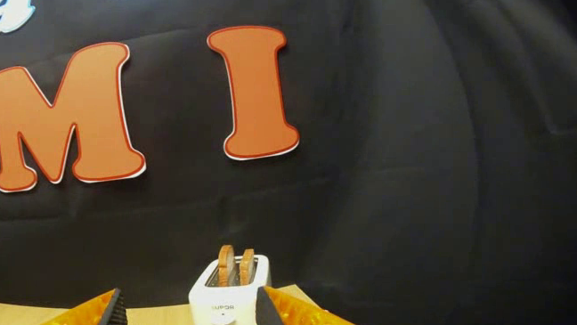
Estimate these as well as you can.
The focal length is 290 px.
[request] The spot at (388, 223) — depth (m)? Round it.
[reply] 0.68 m
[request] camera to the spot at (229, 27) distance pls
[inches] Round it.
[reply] 21 in
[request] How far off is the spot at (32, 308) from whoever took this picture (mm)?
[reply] 438 mm
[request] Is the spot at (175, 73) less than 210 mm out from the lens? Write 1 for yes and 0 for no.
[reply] 0
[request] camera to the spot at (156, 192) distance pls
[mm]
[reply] 517 mm
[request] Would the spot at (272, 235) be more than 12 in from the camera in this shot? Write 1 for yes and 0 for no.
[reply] 1
